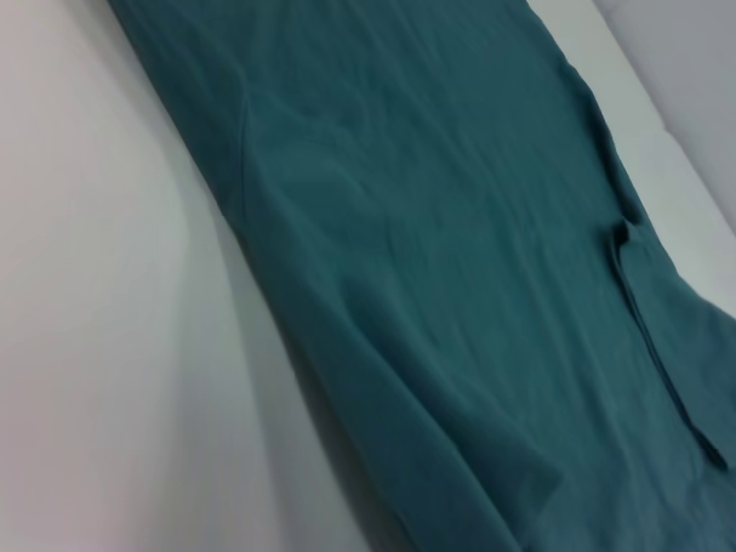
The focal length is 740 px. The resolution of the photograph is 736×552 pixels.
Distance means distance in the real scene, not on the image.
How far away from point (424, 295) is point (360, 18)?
191mm

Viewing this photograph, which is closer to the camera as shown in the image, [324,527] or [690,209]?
[324,527]

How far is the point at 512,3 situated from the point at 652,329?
1.135 feet

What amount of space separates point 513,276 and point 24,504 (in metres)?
0.281

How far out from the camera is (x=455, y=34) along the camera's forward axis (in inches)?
21.36

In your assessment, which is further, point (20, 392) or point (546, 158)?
point (546, 158)

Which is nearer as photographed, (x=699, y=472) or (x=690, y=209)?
(x=699, y=472)

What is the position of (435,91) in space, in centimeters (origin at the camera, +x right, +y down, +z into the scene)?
(4.2, -11.4, 46.0)

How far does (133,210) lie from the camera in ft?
0.798

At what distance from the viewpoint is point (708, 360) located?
535mm

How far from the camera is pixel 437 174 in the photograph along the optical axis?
0.400 meters

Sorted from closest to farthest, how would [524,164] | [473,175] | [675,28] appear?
[473,175], [524,164], [675,28]

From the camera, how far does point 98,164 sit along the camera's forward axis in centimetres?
24.3

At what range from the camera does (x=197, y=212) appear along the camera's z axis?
10.36 inches

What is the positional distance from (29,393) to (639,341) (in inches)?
15.53

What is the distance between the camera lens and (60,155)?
0.768ft

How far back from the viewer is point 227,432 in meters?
0.224

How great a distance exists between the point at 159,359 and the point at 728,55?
86.5 cm

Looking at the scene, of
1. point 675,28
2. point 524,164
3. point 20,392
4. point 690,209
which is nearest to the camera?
point 20,392

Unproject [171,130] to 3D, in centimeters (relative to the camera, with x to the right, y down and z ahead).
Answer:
(-7.3, -5.4, 27.7)

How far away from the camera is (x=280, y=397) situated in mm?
247

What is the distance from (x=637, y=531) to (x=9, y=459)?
11.53 inches

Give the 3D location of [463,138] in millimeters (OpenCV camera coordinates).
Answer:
(58, -83, 450)
